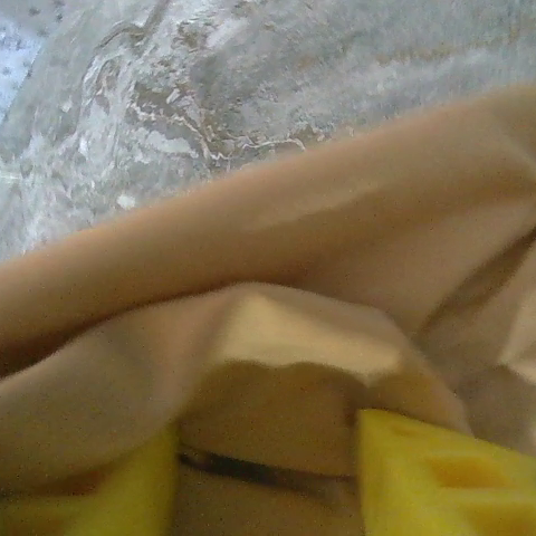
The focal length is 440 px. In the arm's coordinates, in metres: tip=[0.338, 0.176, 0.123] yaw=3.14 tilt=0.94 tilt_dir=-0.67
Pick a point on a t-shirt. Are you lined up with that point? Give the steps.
T-shirt: at (348, 223)
Where the gripper would land if it went straight down: (287, 427)
Offset right in the image ≈ 0.006 m
Offset up in the image ≈ 0.048 m
Image right, in the arm's axes = (cos(yaw), sin(yaw)) = (cos(3.14), sin(3.14)) = (-1.000, 0.002)
Image up, in the arm's axes = (-sin(yaw), cos(yaw)) = (-0.002, -1.000)
Move = offset right × image right + offset up × image up = 0.006 × (-1.000, 0.002) + 0.048 × (-0.002, -1.000) = (-0.006, -0.048) m
Target = tip + move = (0.338, 0.176) + (-0.006, -0.048) = (0.332, 0.128) m
Length of the move = √((-0.006)² + (-0.048)²) = 0.048 m
Lined up (within 0.02 m)? 0.048 ≥ 0.02, so no
